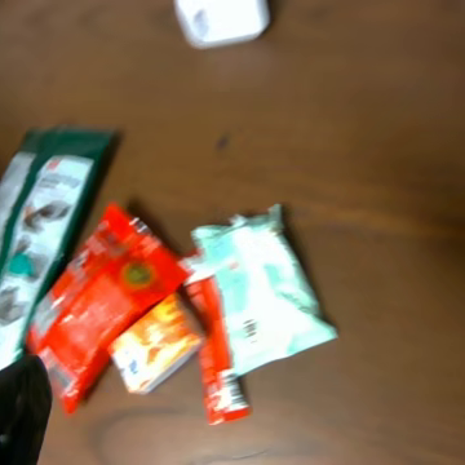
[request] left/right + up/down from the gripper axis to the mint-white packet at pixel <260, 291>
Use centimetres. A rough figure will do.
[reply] 1 cm to the right and 12 cm down.
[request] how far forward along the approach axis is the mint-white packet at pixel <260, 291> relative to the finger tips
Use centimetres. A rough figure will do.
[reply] 23 cm.
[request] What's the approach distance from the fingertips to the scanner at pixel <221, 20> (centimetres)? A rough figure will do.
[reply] 43 cm.
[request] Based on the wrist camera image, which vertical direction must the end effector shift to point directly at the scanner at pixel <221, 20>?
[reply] Up.
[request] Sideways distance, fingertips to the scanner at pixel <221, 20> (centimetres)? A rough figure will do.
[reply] 3 cm to the left.
